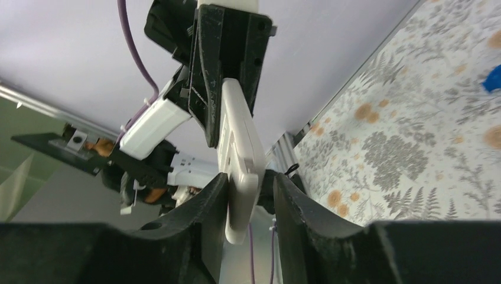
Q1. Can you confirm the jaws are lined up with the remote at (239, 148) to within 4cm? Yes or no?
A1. Yes.

